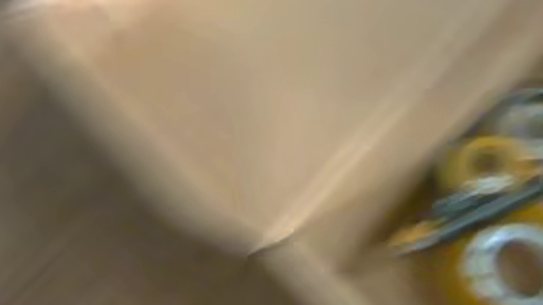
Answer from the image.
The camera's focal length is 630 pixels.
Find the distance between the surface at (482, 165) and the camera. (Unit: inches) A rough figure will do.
10 inches from the camera.

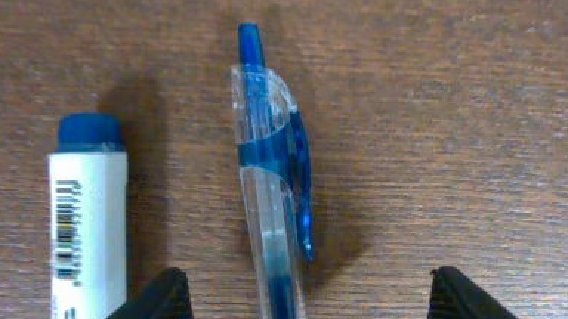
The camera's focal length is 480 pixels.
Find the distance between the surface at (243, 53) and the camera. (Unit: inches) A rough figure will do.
4 inches from the camera.

